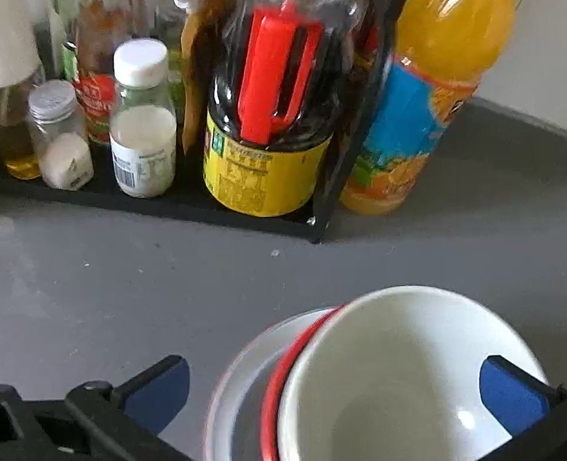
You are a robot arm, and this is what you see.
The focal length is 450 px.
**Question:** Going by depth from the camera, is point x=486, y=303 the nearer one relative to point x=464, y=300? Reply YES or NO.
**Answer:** NO

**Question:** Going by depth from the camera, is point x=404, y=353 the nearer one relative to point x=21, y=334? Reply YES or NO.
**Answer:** YES

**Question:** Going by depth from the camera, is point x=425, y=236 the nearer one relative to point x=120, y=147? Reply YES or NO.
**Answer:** NO

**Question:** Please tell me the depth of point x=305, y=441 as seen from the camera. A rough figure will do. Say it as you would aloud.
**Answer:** seven inches

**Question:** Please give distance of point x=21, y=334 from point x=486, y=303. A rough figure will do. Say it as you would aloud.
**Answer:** sixteen inches

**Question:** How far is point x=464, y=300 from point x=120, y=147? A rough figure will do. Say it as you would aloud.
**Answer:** eleven inches

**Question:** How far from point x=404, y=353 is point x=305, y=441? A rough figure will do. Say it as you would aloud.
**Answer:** four inches

